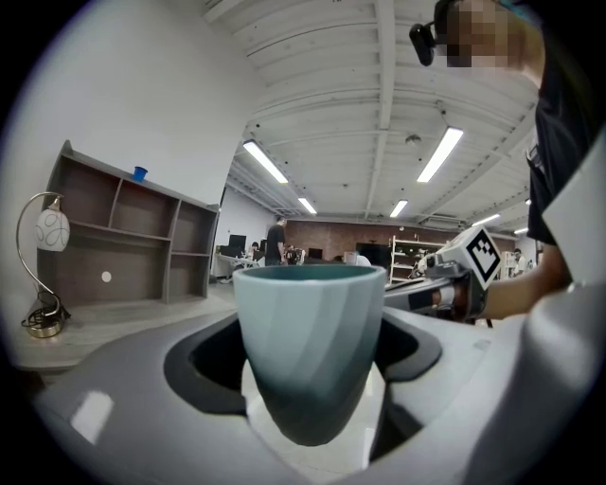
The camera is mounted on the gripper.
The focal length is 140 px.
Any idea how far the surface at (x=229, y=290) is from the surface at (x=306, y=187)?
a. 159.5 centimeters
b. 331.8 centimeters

b. 331.8 centimeters

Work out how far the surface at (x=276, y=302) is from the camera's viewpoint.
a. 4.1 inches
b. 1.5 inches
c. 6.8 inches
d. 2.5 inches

d. 2.5 inches

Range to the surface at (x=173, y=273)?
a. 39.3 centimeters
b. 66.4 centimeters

b. 66.4 centimeters

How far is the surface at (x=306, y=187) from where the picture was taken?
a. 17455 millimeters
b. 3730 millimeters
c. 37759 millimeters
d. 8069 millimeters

b. 3730 millimeters

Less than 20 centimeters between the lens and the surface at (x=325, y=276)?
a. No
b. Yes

b. Yes

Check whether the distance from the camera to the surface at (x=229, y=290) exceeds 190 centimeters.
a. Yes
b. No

a. Yes

